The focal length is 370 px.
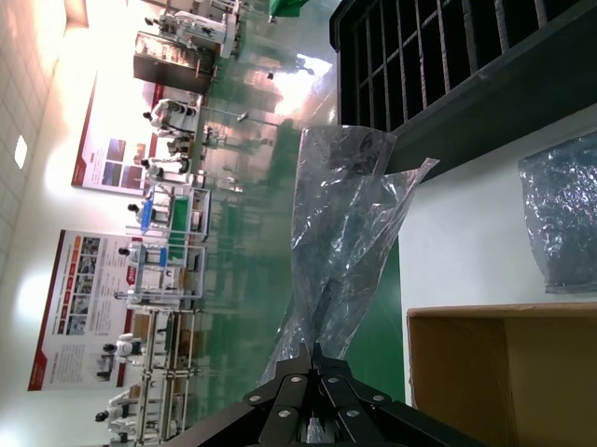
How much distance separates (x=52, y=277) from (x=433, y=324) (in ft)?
24.786

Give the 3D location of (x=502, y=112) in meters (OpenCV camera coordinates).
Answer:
(0.243, -0.129, 0.427)

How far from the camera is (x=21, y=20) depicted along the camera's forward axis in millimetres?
5589

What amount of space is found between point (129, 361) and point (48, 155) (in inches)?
159.03

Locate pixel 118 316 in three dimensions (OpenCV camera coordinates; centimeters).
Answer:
(-330.2, 175.3, 674.5)

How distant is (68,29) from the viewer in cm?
701.0

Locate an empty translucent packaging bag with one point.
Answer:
(350,234)

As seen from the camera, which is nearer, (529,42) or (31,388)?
(529,42)

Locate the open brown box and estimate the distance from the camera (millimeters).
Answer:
(504,373), 445 millimeters

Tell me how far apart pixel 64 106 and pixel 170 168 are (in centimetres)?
237.8

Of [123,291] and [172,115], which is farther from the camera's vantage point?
[123,291]

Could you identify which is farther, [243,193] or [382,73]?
[243,193]

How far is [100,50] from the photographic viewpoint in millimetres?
7129

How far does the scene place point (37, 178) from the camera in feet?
21.473

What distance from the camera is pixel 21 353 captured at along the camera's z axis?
612.4 centimetres

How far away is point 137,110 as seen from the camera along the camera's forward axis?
7.209m

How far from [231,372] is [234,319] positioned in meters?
0.612

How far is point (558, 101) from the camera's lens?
0.403 meters

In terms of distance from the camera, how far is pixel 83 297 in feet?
21.592
